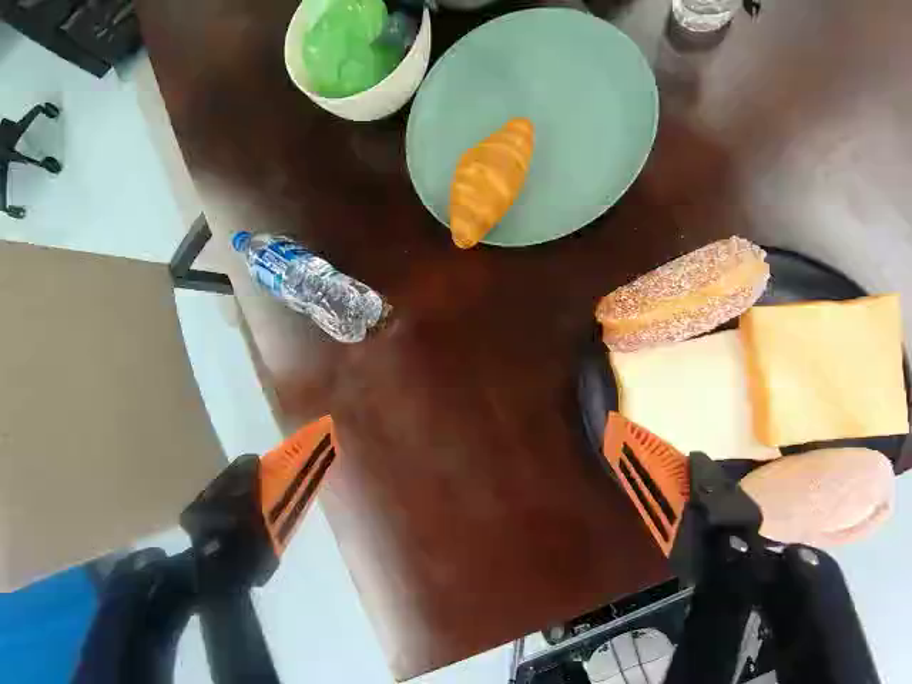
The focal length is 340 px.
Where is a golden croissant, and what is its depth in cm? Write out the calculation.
Position in the image: (490, 184)
Edge pixels: (465, 248), (508, 121)
Apparent size = sqrt((508 - 465)^2 + (248 - 121)^2) = 134 px
Actual size ≈ 13.1 cm
Depth = focal length * actual size / apparent size = 340 * 13.1 / 134 = 33.2 cm
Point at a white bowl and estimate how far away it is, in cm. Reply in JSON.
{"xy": [375, 100], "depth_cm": 35.7}
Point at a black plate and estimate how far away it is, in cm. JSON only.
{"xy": [824, 280], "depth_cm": 27.8}
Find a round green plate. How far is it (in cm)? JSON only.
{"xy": [604, 121], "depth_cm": 33.9}
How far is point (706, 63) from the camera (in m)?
0.325
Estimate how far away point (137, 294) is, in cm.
56.5
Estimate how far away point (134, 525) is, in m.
0.439
